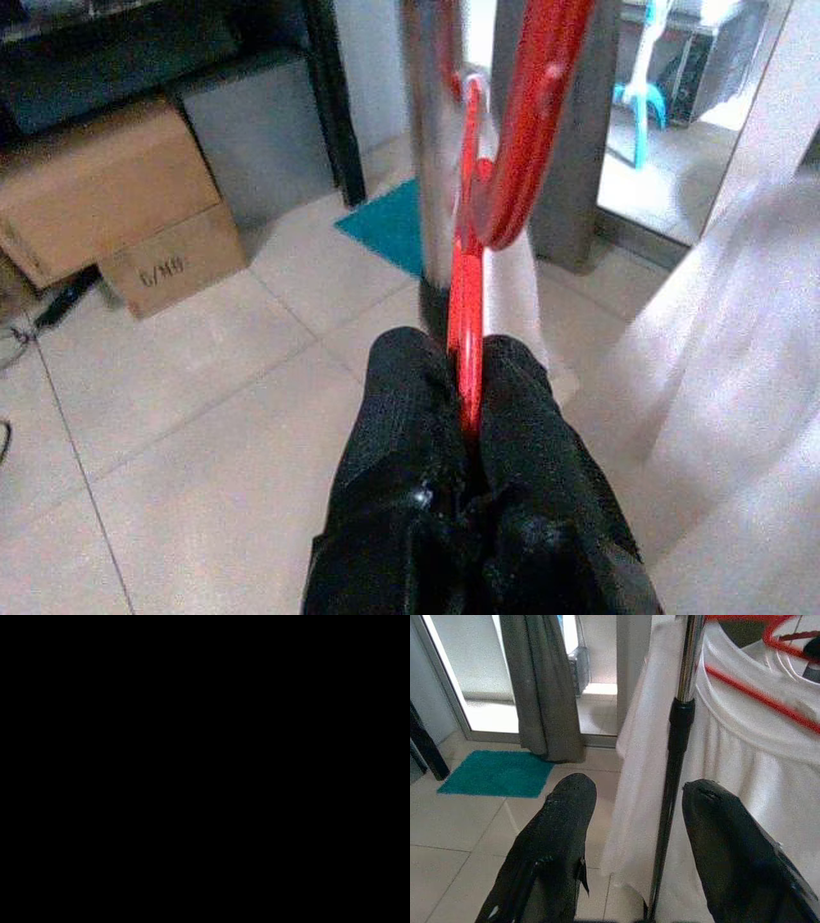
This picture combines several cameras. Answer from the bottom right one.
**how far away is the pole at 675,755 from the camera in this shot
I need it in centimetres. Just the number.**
38

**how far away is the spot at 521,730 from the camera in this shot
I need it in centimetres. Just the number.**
122

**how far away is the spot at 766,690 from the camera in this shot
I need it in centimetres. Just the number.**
30

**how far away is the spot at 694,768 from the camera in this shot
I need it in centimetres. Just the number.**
40

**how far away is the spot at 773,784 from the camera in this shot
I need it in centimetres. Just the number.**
33

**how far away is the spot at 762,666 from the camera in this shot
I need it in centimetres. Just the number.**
29

